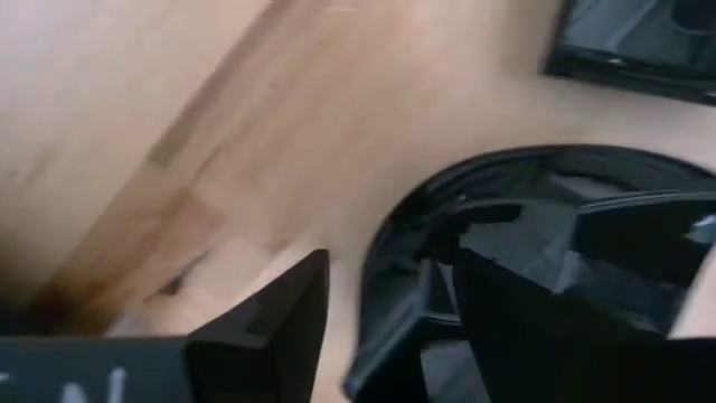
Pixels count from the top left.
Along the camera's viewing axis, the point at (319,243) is 0.114 m out.
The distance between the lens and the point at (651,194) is 0.097 m.
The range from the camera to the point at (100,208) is 0.107 m.
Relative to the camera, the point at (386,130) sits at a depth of 0.101 m.
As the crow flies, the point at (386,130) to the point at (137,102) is 0.068 m.
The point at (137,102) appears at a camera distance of 0.096 m.
